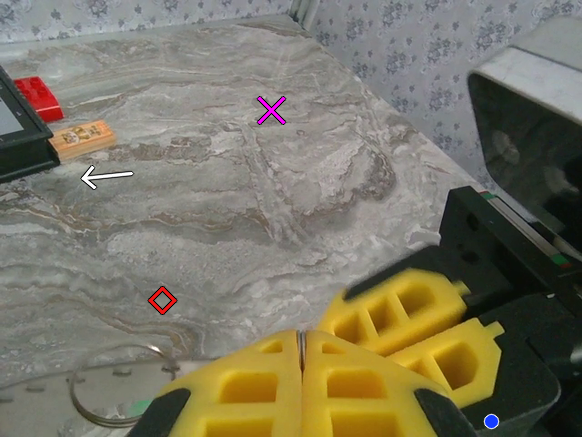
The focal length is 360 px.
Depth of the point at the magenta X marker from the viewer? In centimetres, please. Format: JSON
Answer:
{"value_cm": 53.3}
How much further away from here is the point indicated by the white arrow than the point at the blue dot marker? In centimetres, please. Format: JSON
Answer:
{"value_cm": 27.9}
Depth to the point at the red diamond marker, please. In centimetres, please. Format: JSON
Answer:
{"value_cm": 32.2}
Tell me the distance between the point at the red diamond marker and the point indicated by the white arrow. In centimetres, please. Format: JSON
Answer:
{"value_cm": 15.6}
